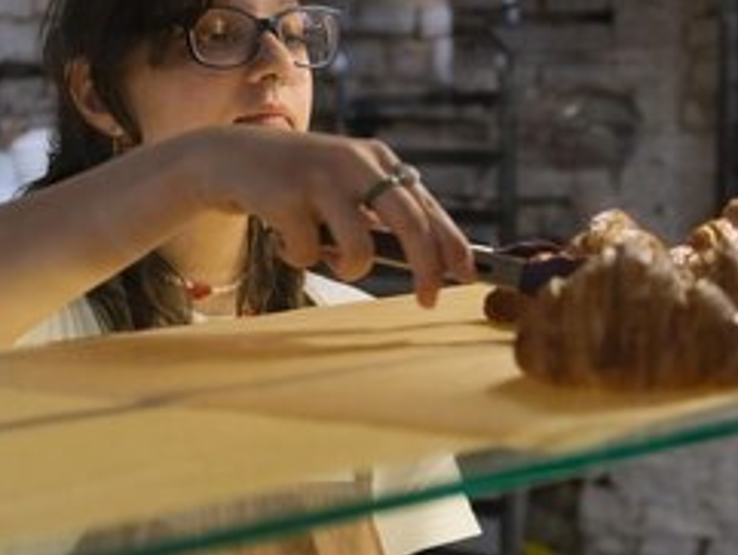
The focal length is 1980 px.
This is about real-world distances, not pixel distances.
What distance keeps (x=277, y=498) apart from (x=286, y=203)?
393 millimetres

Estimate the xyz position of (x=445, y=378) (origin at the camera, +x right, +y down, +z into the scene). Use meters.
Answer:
(0.04, 0.05, 0.99)

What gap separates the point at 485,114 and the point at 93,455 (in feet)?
19.6

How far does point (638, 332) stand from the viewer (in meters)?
0.99

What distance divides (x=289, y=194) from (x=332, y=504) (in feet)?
1.23

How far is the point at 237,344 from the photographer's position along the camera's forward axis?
3.63ft

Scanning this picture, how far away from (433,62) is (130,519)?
628cm

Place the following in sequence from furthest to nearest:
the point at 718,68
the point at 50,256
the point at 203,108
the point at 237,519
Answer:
the point at 718,68 > the point at 203,108 > the point at 50,256 > the point at 237,519

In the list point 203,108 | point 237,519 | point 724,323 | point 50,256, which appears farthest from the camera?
point 203,108

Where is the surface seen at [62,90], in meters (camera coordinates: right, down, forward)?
(-0.30, -0.19, 1.96)

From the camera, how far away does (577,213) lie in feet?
21.5

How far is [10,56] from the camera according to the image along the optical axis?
5935mm

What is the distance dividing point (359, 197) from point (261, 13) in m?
0.82

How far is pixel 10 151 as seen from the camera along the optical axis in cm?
590

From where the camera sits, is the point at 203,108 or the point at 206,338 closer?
the point at 206,338

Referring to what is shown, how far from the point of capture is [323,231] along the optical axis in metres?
1.15

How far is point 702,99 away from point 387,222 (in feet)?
17.7

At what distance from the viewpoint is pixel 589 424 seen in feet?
2.89

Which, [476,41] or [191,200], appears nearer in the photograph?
[191,200]

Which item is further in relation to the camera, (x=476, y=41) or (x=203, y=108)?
(x=476, y=41)

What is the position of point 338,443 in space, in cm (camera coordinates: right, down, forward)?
(-1, 7, 83)

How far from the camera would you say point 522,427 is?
0.87 metres

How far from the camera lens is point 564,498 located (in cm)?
670
